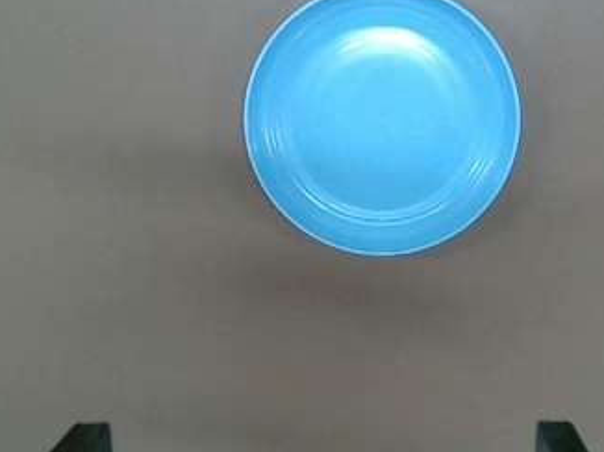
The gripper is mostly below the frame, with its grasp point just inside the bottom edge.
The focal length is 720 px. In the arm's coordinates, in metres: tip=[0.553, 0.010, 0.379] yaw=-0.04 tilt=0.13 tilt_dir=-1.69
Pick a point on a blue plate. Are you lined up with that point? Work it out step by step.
Blue plate: pixel (384, 110)
Spot straight below the gripper: (361, 139)
Error right in the image ≈ 0.017 m
Error up in the image ≈ 0.021 m
Image right, in the arm's axes = (cos(yaw), sin(yaw)) = (cos(-0.04), sin(-0.04)) = (0.999, -0.040)
Image up, in the arm's axes = (-sin(yaw), cos(yaw)) = (0.040, 0.999)
Move = error right × image right + error up × image up = 0.017 × (0.999, -0.040) + 0.021 × (0.040, 0.999) = (0.018, 0.020) m
New position = tip + move = (0.553, 0.010) + (0.018, 0.020) = (0.571, 0.030) m
Distance to move = √(0.018² + 0.020²) = 0.027 m
Lined up (within 0.02 m)? 0.027 ≥ 0.02, so no
